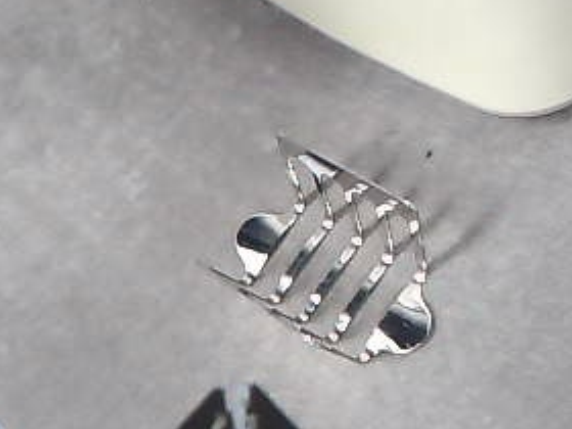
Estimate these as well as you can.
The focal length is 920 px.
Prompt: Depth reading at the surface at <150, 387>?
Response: 47.0 cm.

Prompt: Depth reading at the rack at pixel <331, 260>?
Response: 46.7 cm.

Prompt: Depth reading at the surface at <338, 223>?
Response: 47.3 cm.

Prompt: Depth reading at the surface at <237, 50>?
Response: 53.3 cm.

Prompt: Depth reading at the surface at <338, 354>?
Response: 44.6 cm.

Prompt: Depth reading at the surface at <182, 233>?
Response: 49.8 cm.

